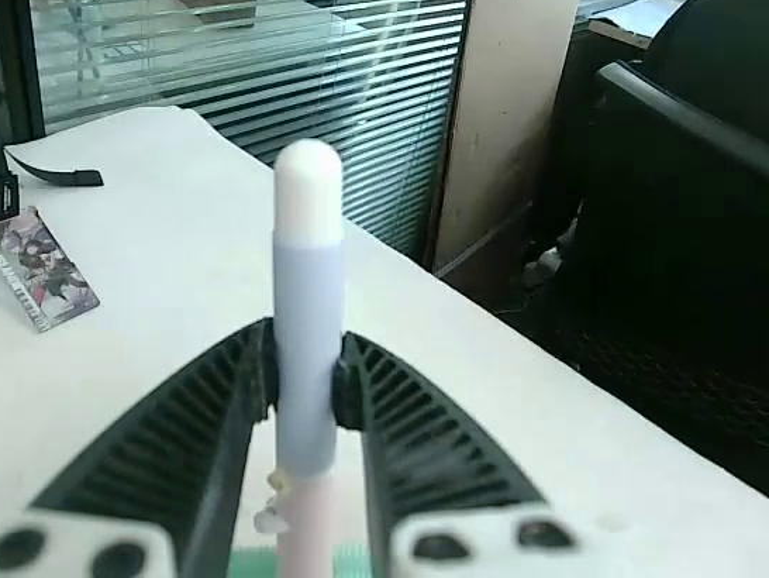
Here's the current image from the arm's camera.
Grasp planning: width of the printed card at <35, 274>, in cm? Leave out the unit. 4.2
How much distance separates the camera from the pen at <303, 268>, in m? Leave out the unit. 0.122
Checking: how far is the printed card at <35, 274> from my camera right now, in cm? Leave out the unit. 42.2
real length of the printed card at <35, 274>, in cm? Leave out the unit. 7.9
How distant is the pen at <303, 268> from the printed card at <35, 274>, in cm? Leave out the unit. 35.1
